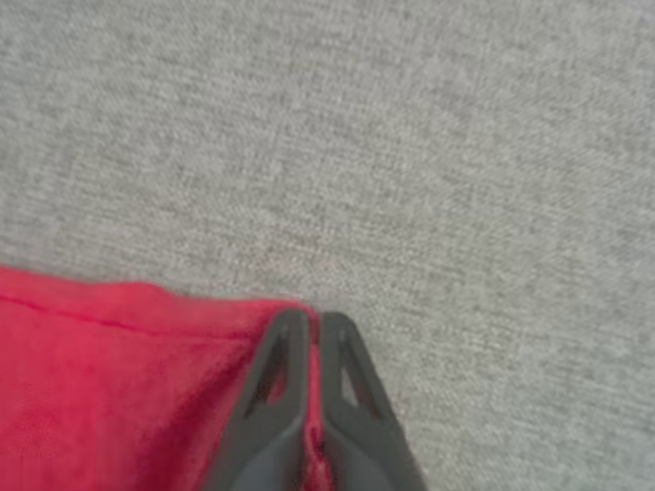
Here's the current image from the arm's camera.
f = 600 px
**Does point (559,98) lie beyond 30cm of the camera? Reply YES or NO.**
NO

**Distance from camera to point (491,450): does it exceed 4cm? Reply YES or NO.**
YES

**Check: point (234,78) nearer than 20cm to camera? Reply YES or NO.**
YES

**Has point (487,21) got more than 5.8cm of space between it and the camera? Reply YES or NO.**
YES

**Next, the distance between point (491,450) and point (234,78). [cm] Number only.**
7.9

